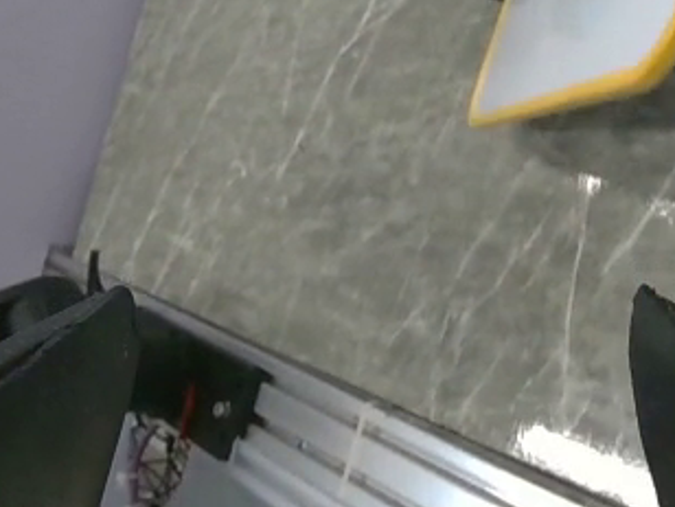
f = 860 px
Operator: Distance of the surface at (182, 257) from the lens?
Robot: It's roughly 28.8 inches from the lens.
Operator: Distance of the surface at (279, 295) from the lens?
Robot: It's roughly 24.7 inches from the lens.
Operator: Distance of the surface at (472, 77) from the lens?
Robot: It's roughly 20.5 inches from the lens.
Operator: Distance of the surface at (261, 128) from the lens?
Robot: It's roughly 26.9 inches from the lens.
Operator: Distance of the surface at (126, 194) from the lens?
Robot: It's roughly 32.7 inches from the lens.
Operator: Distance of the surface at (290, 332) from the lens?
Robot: It's roughly 24.0 inches from the lens.
